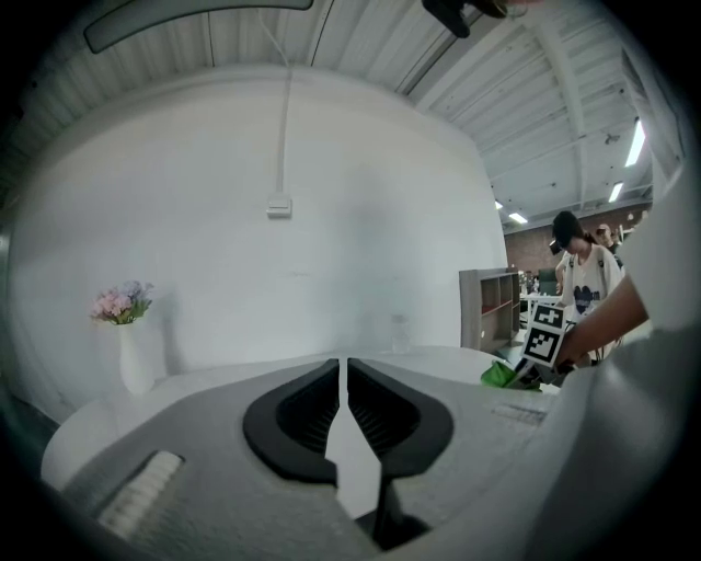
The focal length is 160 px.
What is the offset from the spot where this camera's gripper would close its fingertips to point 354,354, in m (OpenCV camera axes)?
(0.021, 0.240, 0.492)

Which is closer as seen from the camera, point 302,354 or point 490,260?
point 302,354

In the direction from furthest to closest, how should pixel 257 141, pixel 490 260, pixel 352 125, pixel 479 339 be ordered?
pixel 490 260 → pixel 479 339 → pixel 352 125 → pixel 257 141

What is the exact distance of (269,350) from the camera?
55.1 centimetres

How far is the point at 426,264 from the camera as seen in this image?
831 mm

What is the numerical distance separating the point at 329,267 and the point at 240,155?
0.63 meters

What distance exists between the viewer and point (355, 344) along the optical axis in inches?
26.21

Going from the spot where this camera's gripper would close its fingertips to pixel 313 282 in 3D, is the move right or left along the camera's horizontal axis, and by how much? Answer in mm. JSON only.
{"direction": "left", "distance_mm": 134}

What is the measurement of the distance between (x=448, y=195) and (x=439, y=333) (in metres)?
0.90

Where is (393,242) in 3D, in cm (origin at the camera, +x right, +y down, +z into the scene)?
(22.4, -16.9, 76.3)

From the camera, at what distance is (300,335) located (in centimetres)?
59.4

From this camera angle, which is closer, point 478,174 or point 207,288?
point 207,288

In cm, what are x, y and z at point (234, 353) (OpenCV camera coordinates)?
(-40.6, 27.5, 50.6)

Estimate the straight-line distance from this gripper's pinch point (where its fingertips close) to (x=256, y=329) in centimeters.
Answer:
56.1

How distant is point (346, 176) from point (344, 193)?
0.09 metres

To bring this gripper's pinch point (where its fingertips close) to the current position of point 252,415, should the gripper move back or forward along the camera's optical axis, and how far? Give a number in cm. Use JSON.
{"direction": "back", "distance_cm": 6.5}

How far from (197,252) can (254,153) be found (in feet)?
1.55

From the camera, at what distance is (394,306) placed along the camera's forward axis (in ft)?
2.44

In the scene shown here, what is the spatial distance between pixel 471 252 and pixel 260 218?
1288 millimetres

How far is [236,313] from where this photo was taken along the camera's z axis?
521 millimetres

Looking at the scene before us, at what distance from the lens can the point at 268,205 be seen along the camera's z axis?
0.54 m

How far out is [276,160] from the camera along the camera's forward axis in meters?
0.59

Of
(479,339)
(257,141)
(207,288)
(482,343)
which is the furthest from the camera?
(482,343)

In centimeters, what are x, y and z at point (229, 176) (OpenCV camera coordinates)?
(-47.3, -41.0, 52.5)

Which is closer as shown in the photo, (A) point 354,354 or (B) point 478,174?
(A) point 354,354

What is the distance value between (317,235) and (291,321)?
0.35 meters

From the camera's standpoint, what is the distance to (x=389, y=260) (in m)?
0.75
